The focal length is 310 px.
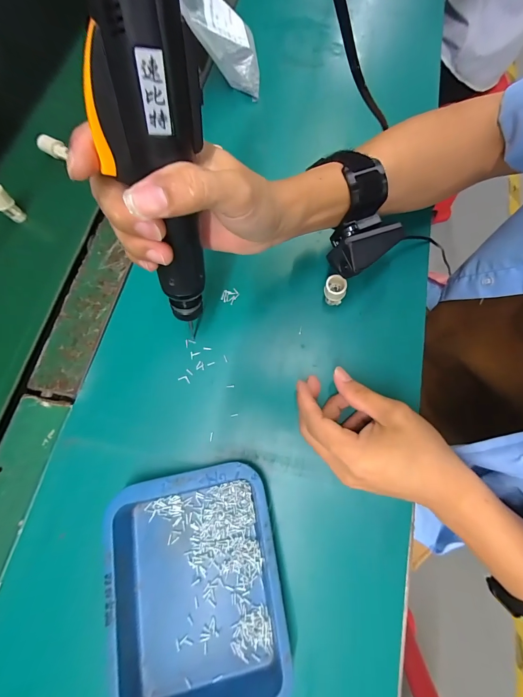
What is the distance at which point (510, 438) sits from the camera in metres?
0.202

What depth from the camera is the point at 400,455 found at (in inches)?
8.54

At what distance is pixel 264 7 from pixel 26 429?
60.7 centimetres

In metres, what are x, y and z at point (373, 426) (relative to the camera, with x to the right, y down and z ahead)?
(0.085, 0.055, 0.231)

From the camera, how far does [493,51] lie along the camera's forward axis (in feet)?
1.751

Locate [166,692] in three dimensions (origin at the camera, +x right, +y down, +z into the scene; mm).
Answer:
(-63, 239, 255)

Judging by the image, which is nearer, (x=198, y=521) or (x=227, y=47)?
(x=198, y=521)

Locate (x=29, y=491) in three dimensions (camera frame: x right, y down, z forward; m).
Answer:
(-0.187, 0.114, 0.292)

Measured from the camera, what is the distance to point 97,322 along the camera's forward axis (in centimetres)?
31.7

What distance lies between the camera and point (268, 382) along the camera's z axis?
0.302 metres

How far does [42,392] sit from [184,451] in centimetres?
14.2

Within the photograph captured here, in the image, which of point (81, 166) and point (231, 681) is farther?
point (231, 681)

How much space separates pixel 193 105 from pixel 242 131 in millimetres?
376

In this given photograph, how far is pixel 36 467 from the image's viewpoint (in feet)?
0.966

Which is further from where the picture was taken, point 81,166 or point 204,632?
point 204,632

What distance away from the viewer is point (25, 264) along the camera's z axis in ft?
1.320

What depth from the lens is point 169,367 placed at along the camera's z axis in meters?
0.306

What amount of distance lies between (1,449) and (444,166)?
0.446 meters

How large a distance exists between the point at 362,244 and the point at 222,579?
285 millimetres

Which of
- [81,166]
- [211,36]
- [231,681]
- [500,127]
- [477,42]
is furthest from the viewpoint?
[477,42]

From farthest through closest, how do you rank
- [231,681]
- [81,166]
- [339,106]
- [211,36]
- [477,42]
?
1. [477,42]
2. [339,106]
3. [211,36]
4. [231,681]
5. [81,166]

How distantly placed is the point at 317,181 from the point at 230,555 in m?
0.294

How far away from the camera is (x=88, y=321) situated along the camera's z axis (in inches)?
12.55
